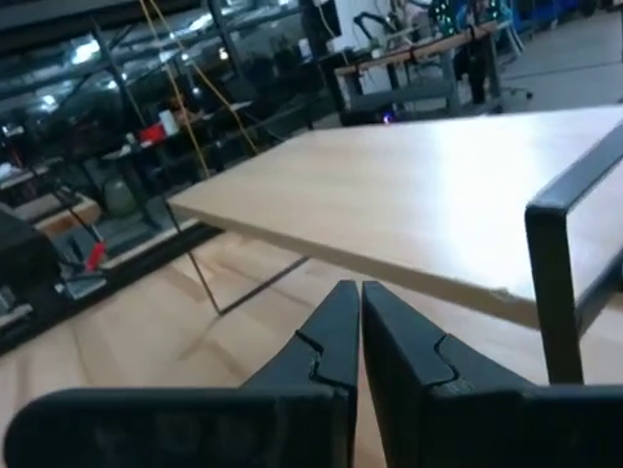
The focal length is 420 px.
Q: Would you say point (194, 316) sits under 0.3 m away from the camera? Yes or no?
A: No.
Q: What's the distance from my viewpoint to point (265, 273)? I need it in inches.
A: 21.8 in.
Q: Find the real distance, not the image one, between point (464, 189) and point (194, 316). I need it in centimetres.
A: 38.4 cm.
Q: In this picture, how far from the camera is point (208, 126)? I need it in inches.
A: 161.3 in.
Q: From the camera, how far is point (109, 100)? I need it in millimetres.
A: 3957 mm.
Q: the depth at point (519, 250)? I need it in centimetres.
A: 15.4 cm.
